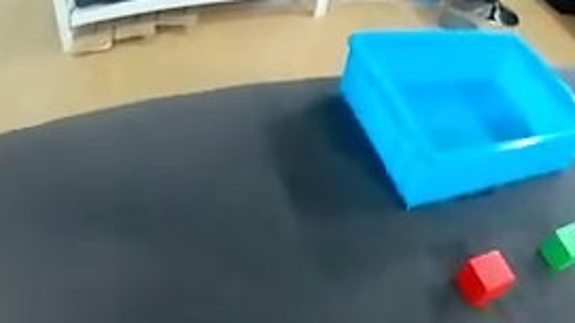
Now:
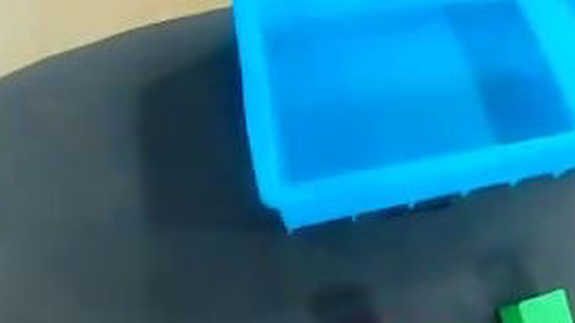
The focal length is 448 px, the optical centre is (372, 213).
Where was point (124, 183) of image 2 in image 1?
[268, 183]
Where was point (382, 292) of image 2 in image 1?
[472, 239]
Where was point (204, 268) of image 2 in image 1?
[352, 234]
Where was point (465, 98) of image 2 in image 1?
[481, 133]
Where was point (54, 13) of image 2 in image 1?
[7, 117]
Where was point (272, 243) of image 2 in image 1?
[395, 215]
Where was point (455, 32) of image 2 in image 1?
[463, 97]
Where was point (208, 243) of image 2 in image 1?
[351, 218]
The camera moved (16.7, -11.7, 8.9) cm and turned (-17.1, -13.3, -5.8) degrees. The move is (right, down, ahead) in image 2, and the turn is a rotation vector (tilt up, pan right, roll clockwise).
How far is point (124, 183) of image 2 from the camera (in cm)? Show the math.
Match in image 1: (268, 183)
Lens distortion: too large to triangulate
Depth ≈ 25.8 cm
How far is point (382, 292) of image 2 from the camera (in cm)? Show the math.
Match in image 1: (472, 239)
Lens distortion: small
Corrected for the turn = (472, 239) rotated by (17.1, 13.3, 5.8) degrees = (598, 116)
Parallax in x = 598 - 382 = 216 px
Pixels from centre = 598 - 372 = 226 px
Depth = (focal length × move right - pixels from centre × move ahead) / parallax = (448 × 16.7 - 226 × 8.9) / 216 = (7481.6 - 2011.4) / 216 = 5470.2 / 216 = 25.3 cm
